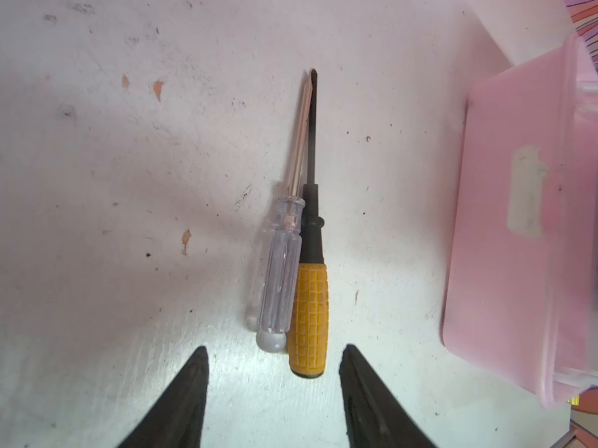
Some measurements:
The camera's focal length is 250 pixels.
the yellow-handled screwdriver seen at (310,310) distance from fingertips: 42 mm
